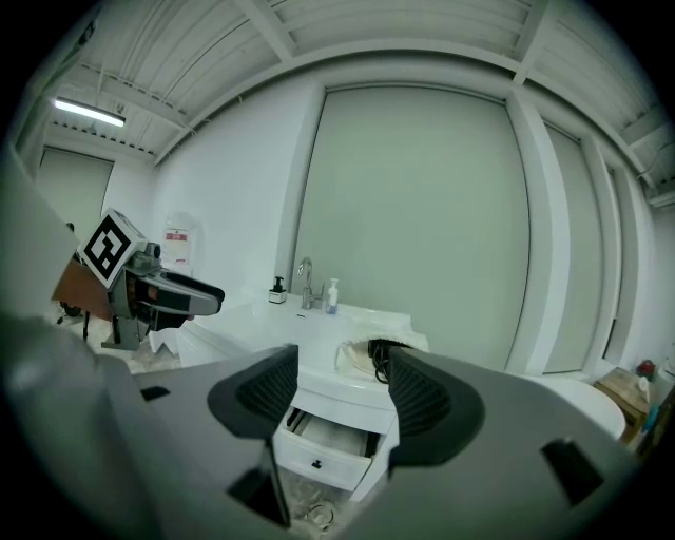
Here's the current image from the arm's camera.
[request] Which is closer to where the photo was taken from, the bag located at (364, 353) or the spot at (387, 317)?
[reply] The bag located at (364, 353).
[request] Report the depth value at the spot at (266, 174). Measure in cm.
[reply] 96.6 centimetres.
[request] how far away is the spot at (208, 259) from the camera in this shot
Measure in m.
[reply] 1.167 metres.
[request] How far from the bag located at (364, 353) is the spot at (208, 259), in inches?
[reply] 57.6 inches.
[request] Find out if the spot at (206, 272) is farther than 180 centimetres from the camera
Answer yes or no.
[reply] No.
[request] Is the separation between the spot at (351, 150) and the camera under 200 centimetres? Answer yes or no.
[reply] Yes.
